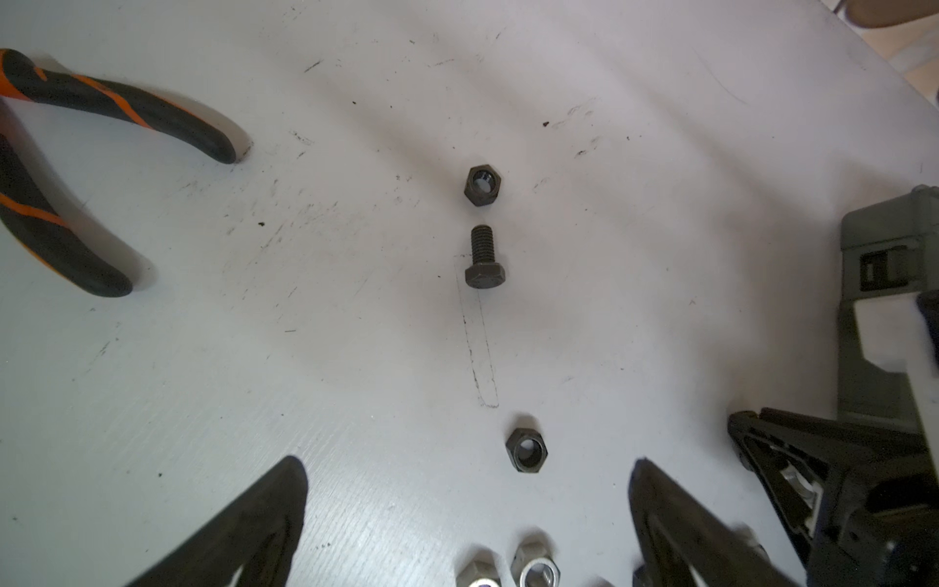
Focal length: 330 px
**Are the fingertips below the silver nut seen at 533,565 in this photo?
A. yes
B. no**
B.

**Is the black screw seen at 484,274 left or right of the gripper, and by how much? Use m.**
0.011 metres to the right

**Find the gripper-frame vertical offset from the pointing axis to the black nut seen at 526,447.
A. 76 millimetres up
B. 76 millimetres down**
B.

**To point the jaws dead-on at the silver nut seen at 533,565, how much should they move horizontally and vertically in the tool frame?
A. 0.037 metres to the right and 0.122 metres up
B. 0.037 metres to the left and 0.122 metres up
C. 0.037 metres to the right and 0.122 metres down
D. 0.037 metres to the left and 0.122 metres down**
C.

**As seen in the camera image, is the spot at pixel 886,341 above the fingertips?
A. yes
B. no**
A.

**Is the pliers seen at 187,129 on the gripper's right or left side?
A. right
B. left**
B.

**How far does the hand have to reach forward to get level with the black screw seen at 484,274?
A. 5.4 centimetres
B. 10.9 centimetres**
B.

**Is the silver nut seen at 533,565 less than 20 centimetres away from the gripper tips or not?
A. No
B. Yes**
B.

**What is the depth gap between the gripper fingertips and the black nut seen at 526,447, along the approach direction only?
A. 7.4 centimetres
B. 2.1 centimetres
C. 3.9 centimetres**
A.

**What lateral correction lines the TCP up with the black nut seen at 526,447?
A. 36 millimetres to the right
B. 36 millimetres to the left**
A.

